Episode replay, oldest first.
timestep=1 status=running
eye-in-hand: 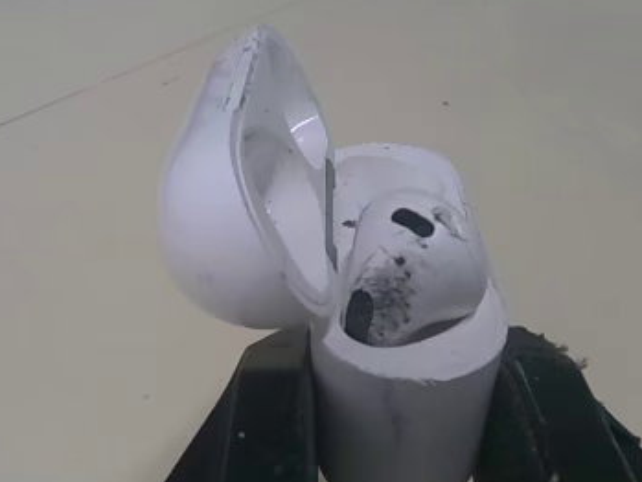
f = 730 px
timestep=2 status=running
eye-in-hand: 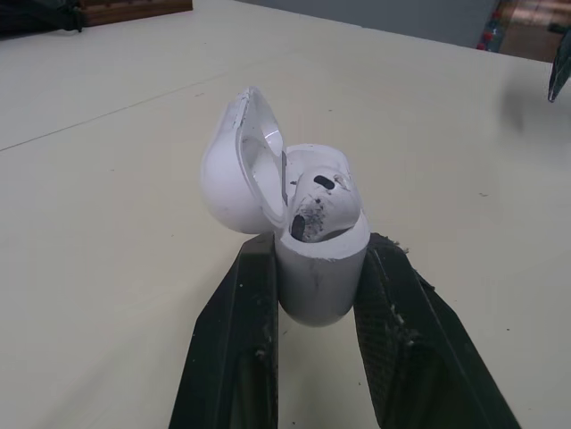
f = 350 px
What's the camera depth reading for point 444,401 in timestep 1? 70 mm
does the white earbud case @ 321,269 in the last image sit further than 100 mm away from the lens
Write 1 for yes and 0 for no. 0
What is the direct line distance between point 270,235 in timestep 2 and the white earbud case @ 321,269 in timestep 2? 14 mm
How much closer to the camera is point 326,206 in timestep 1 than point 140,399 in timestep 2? 31 mm
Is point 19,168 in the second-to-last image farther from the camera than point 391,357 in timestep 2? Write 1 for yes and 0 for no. 1
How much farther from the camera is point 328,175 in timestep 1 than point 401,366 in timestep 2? 22 mm
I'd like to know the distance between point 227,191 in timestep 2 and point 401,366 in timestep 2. 45 mm
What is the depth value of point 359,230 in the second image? 73 mm
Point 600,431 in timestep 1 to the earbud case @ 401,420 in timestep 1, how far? 19 mm
